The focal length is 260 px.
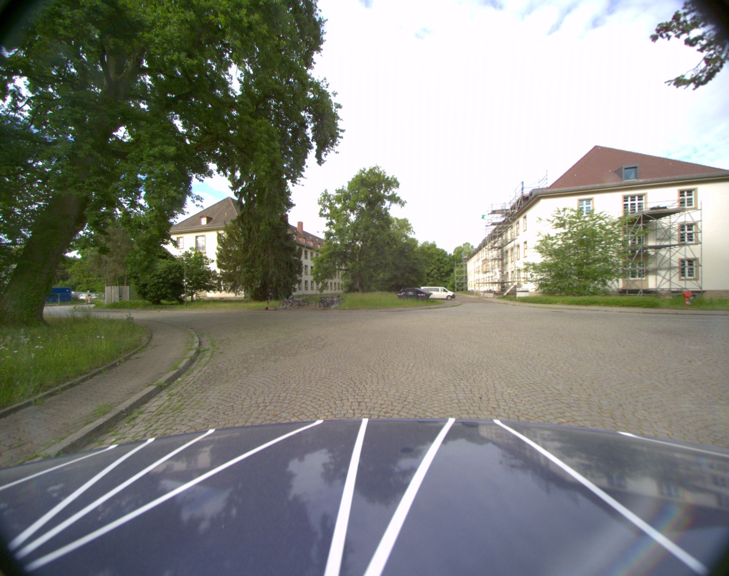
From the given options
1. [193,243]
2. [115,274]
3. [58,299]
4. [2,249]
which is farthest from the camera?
[115,274]

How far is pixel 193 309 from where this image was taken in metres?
25.2

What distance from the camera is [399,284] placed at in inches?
2265

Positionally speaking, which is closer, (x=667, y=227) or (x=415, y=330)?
(x=415, y=330)

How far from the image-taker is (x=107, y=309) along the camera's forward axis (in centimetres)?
2855

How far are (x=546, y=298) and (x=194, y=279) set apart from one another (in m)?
36.1

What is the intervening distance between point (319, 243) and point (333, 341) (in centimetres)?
6127

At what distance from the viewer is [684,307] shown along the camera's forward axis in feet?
53.5

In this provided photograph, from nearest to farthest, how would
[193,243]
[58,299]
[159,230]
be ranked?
[159,230] < [58,299] < [193,243]

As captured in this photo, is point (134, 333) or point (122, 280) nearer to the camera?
point (134, 333)

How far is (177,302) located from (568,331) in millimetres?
37871

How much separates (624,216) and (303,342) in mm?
28542

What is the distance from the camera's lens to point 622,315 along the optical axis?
13.8 meters

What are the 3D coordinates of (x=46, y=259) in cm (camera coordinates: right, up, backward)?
(-1269, 125, -1017)

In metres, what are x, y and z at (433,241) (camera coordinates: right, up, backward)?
(17.39, 12.74, -66.16)

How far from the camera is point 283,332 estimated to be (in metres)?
10.8

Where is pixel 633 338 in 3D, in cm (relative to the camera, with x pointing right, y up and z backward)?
(828, -147, -793)

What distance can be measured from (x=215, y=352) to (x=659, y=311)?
79.7 feet

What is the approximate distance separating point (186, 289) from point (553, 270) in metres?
40.1

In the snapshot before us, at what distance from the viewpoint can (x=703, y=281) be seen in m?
25.3

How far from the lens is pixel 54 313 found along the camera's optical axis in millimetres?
14152

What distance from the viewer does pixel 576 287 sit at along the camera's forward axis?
74.4 ft
